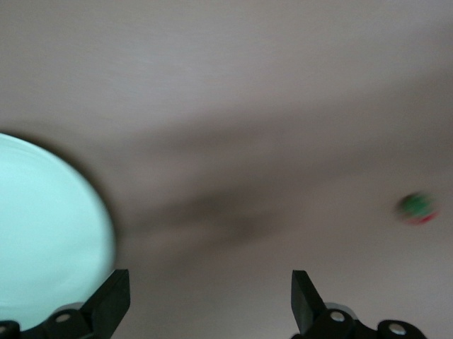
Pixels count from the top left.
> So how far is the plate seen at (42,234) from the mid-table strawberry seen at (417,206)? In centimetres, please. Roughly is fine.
About 41 centimetres
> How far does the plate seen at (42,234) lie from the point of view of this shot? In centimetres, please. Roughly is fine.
About 26 centimetres
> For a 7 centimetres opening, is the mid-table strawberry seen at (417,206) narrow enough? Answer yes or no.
Yes
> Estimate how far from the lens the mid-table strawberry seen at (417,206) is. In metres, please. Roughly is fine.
About 0.32 metres
